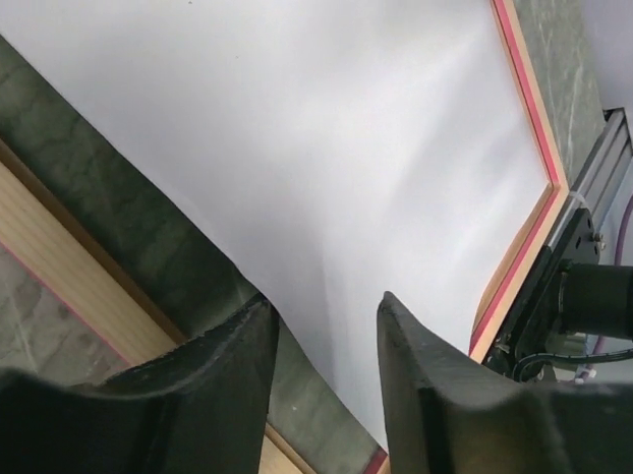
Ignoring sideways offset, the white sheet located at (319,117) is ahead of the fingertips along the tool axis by 106 millimeters.
